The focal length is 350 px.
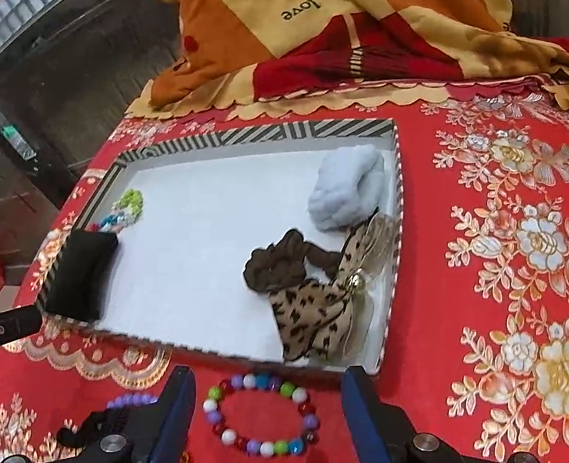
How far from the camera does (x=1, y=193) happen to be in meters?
1.155

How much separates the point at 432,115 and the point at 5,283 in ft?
8.489

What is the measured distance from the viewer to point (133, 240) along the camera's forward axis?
34.7 cm

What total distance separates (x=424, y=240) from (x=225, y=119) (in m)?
0.305

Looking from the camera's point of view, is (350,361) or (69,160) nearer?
(350,361)

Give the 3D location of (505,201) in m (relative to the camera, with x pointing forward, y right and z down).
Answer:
(0.261, 0.191, -0.033)

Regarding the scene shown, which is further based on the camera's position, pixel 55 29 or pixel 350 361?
pixel 55 29

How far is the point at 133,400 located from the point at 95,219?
230 mm

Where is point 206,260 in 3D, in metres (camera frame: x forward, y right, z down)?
(0.298, -0.067, 0.025)

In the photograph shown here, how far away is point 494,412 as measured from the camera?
0.546ft

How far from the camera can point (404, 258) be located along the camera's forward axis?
253mm

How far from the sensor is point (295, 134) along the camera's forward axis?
34.0cm

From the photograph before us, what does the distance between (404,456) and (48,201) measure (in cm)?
139.5

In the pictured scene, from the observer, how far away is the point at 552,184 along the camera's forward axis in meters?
0.256

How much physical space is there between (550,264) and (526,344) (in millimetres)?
72

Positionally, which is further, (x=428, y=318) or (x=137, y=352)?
(x=137, y=352)

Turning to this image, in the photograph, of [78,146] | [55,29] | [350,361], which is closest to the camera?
[350,361]

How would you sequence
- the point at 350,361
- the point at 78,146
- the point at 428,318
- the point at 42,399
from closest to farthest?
the point at 350,361
the point at 428,318
the point at 42,399
the point at 78,146

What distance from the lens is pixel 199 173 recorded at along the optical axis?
382mm

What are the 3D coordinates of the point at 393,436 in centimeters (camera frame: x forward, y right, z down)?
(7.4, 2.8, 5.0)

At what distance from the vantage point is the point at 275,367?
0.640ft

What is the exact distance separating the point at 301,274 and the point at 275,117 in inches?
9.76

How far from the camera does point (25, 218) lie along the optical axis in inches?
49.95
